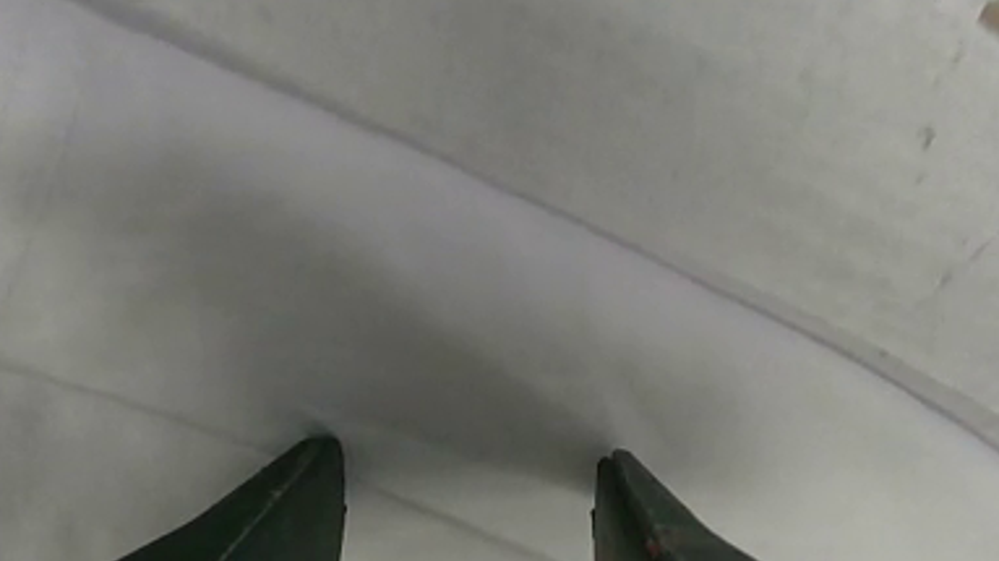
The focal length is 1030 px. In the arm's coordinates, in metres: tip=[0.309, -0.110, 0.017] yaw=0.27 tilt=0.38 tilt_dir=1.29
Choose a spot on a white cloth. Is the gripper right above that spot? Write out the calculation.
White cloth: at (24, 272)
Going straight down, the gripper lands at: (456, 438)
Offset right in the image: about -0.054 m
Offset up in the image: about 0.034 m
Image right, in the arm's axes = (cos(yaw), sin(yaw)) = (cos(0.27), sin(0.27)) = (0.964, 0.267)
Image up, in the arm's axes = (-sin(yaw), cos(yaw)) = (-0.267, 0.964)
Move = offset right * image right + offset up * image up = -0.054 * (0.964, 0.267) + 0.034 * (-0.267, 0.964) = (-0.061, 0.018) m
Goal = tip + move = (0.309, -0.110) + (-0.061, 0.018) = (0.248, -0.092) m
Length of the move = sqrt((-0.061)^2 + 0.018^2) = 0.064 m
Lined up (within 0.02 m)? 0.064 >= 0.02, so no
